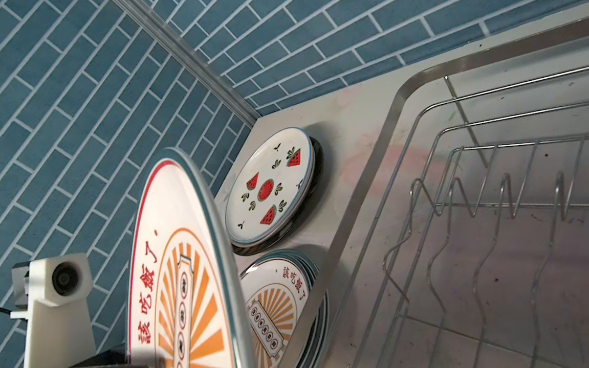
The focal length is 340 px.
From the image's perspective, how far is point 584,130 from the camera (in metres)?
0.34

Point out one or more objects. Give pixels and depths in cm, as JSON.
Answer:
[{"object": "watermelon plate", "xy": [267, 188], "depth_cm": 58.9}, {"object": "sunburst plate", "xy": [276, 305], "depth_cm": 43.6}]

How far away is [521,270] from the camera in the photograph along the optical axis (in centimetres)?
30.0

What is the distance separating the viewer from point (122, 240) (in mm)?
722

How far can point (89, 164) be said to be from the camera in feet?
2.25

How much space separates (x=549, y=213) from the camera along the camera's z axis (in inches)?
12.30

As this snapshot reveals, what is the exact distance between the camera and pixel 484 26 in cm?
51.2

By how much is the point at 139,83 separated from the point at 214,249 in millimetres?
792

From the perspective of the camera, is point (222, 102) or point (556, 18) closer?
point (556, 18)

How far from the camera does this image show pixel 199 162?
0.85 meters

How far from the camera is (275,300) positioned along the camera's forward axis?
44.0 cm

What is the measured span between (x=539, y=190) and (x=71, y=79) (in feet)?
2.57

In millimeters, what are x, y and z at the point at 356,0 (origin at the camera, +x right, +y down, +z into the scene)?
(89, -258, 552)

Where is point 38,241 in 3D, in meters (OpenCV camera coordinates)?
(-0.507, 0.107, 0.620)

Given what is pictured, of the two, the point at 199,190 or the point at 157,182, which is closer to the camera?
the point at 199,190

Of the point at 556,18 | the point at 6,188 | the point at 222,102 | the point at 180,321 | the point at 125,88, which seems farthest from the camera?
the point at 222,102

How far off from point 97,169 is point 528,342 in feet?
2.44

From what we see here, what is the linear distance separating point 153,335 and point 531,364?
0.26 m
